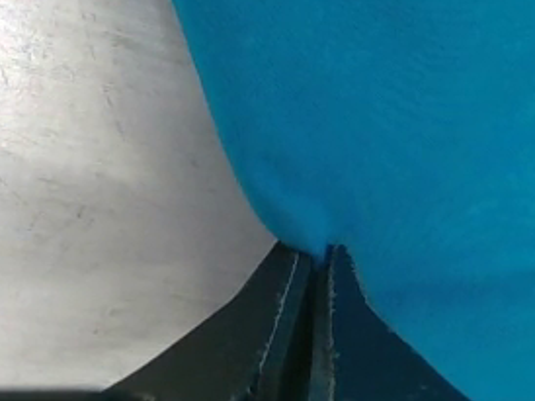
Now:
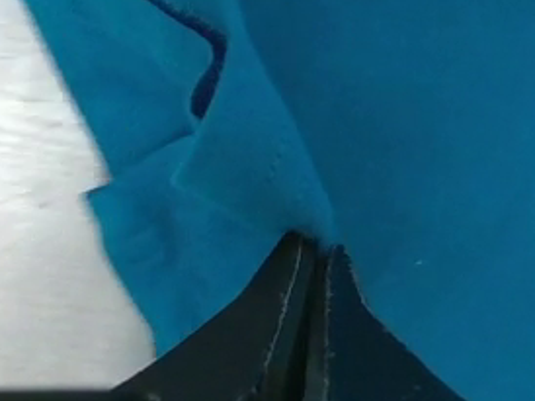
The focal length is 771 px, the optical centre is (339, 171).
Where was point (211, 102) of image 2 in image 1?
moved
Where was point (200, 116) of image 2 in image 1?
moved
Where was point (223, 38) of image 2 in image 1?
moved
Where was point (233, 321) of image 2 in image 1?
on the gripper
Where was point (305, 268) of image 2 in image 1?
on the gripper
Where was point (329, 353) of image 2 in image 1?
on the gripper
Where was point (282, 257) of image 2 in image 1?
on the gripper
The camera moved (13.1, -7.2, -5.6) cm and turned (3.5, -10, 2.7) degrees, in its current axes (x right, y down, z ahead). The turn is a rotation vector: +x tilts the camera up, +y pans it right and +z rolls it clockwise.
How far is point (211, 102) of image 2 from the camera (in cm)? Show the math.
Same point in image 1: it moved, so can't triangulate
Estimated depth ≈ 17.7 cm
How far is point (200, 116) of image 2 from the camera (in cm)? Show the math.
Same point in image 1: it moved, so can't triangulate
Estimated depth ≈ 18.1 cm
